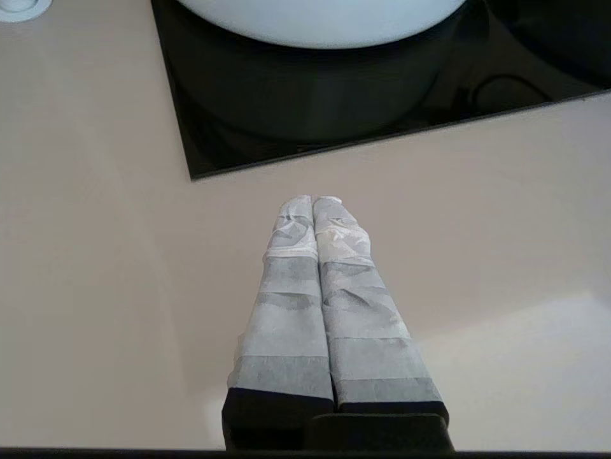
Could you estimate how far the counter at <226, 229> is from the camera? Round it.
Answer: I'd estimate 26 centimetres.
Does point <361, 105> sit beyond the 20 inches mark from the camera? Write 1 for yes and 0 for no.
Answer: 0
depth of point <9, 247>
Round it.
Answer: I'd say 24 centimetres.
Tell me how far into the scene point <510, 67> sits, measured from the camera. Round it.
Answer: Roughly 37 centimetres from the viewpoint.
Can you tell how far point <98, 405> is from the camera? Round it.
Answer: Roughly 21 centimetres from the viewpoint.
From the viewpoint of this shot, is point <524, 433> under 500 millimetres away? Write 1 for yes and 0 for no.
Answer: 1
